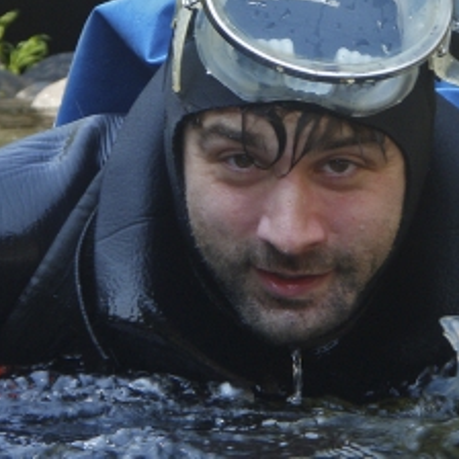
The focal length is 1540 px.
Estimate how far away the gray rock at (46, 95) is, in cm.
1150.8
